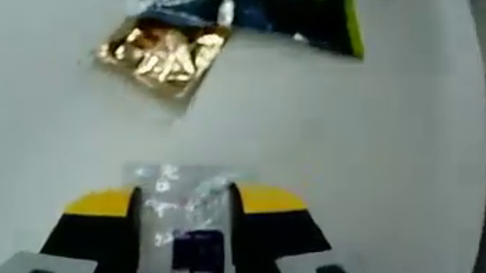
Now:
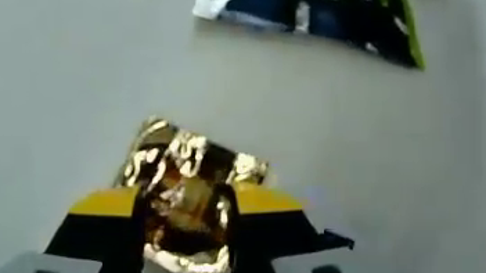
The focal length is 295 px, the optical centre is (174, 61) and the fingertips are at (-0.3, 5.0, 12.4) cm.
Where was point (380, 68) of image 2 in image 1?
[321, 59]
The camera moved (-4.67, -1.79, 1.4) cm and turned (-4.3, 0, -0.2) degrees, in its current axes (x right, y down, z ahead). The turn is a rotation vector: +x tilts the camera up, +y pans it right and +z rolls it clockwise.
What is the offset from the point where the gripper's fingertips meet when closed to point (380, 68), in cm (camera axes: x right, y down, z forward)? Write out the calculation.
Match in image 1: (321, 59)
Lens distortion: too large to triangulate
Depth ≈ 14.7 cm
Right of the camera ≈ 12.5 cm
Down from the camera ≈ 0.4 cm
Offset = (right, down, depth) − fingertips = (12.5, 0.4, 14.7) − (-0.3, 5.0, 12.4) = (12.8, -4.6, 2.3) cm
Between the fingers? no
